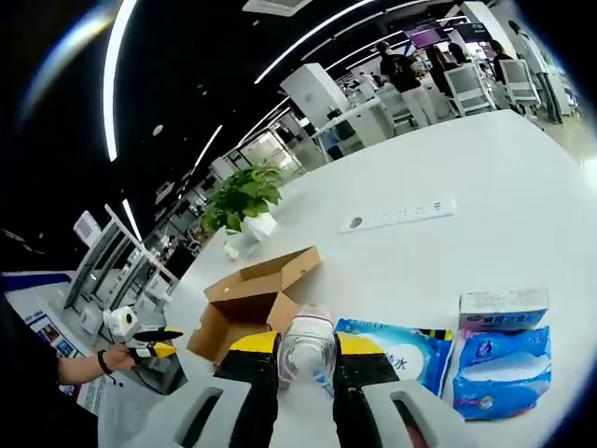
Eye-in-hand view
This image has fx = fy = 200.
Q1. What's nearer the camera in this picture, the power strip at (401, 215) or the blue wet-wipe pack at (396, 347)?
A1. I'd say the blue wet-wipe pack.

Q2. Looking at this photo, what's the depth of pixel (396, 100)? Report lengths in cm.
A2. Its depth is about 208.4 cm.

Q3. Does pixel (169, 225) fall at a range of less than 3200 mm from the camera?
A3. no

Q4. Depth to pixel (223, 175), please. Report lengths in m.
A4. Estimated at 5.624 m.

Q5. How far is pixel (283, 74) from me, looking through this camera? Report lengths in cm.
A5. It's about 386.0 cm away.

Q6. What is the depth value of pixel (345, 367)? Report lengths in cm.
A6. Approximately 7.1 cm.

